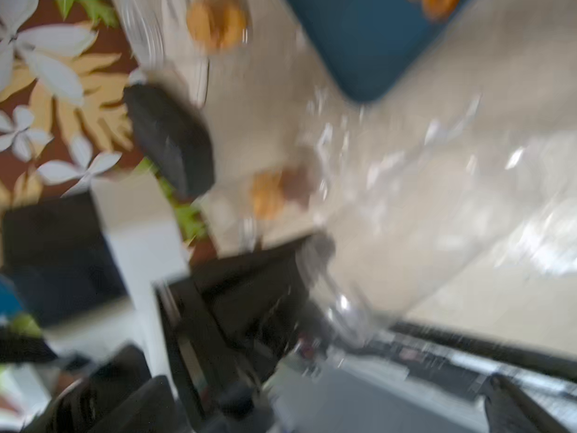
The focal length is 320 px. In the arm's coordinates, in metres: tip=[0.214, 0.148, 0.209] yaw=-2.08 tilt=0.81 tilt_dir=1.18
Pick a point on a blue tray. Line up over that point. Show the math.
Blue tray: at (370, 32)
Where the gripper would land: (545, 181)
Error right in the image ≈ -0.153 m
Error up in the image ≈ 0.077 m
Image right, in the arm's axes = (cos(yaw), sin(yaw)) = (cos(-2.08), sin(-2.08)) = (-0.487, -0.873)
Image up, in the arm's axes = (-sin(yaw), cos(yaw)) = (0.873, -0.487)
Move = error right × image right + error up × image up = -0.153 × (-0.487, -0.873) + 0.077 × (0.873, -0.487) = (0.142, 0.096) m
Target = tip + move = (0.214, 0.148) + (0.142, 0.096) = (0.356, 0.244) m
Distance to move = √(0.142² + 0.096²) = 0.171 m
Lined up to begin with (within 0.02 m)? 0.171 ≥ 0.02, so no
